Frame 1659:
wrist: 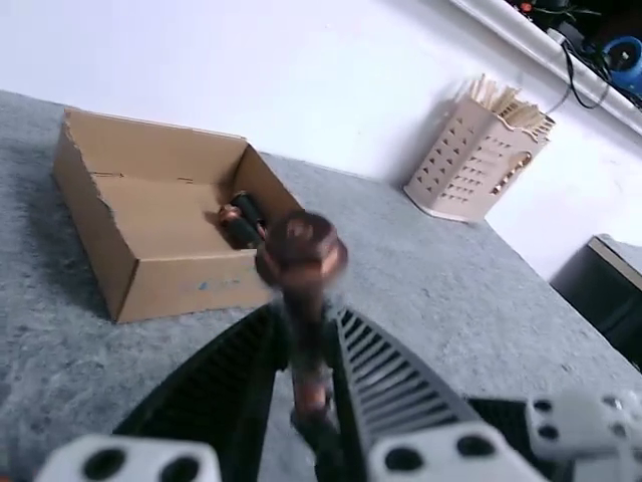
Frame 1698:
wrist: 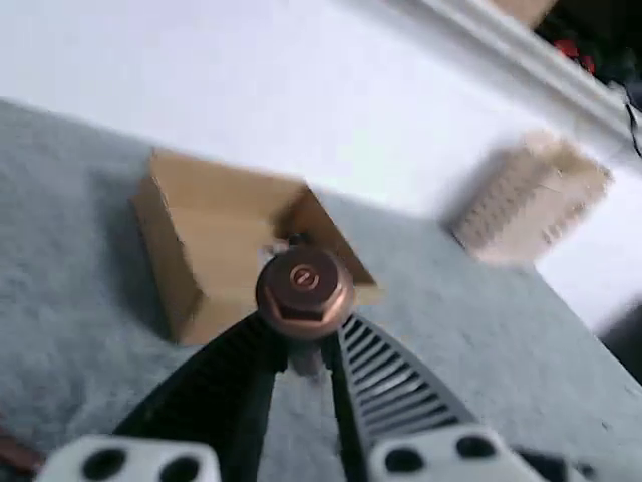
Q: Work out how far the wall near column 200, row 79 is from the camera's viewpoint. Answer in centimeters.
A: 44.0 cm
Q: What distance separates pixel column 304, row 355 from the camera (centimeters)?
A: 11.1 cm
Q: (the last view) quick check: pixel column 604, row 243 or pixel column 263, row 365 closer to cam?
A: pixel column 263, row 365
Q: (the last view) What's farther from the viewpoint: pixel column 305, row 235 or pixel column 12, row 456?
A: pixel column 305, row 235
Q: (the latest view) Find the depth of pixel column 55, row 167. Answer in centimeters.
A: 36.6 cm
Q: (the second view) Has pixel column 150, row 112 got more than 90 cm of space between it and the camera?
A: no
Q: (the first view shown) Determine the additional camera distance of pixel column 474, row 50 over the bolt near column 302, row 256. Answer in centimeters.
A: 47.9 cm
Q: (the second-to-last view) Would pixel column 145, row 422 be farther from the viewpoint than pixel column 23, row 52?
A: no
